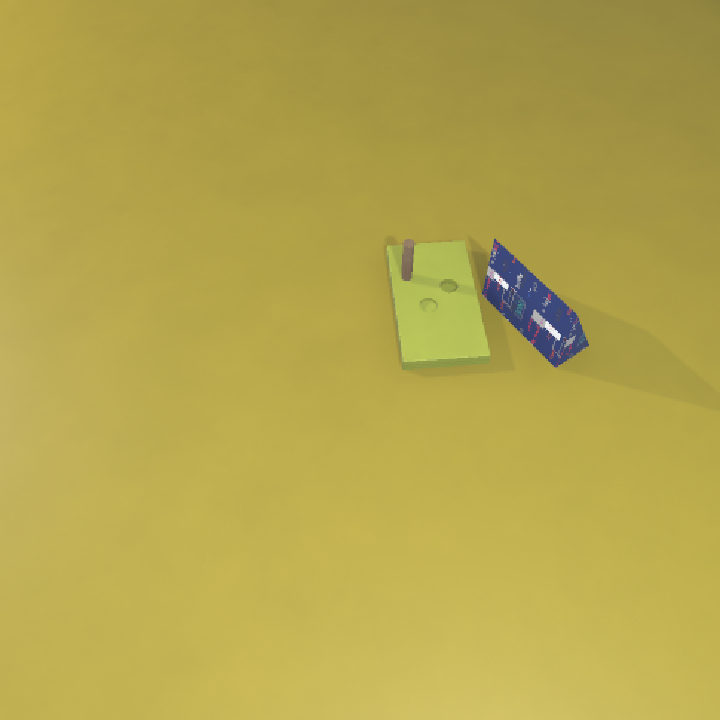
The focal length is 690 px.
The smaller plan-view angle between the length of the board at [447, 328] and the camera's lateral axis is 85 deg.
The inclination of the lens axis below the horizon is 57 deg.
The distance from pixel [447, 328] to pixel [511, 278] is 6.2 centimetres.
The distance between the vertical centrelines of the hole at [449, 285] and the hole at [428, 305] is 2.7 centimetres.
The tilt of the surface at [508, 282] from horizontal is 90 deg.
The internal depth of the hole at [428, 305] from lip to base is 0.3 centimetres.
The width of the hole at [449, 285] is 1.5 centimetres.
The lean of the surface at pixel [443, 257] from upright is 90 deg.
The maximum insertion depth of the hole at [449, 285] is 0.6 centimetres.
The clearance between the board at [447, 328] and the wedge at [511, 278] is 0.7 centimetres.
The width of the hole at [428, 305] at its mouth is 1.5 centimetres.
